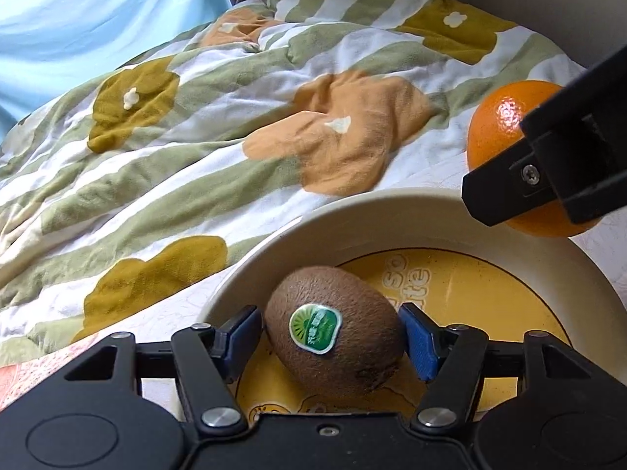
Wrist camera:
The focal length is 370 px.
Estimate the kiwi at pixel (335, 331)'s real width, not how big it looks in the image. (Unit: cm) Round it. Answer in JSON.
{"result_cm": 6}

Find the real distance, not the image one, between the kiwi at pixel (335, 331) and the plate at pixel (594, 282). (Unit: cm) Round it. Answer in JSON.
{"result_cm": 12}

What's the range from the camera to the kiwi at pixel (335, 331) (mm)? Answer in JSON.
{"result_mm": 124}

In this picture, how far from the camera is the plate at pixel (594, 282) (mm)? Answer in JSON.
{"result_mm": 129}

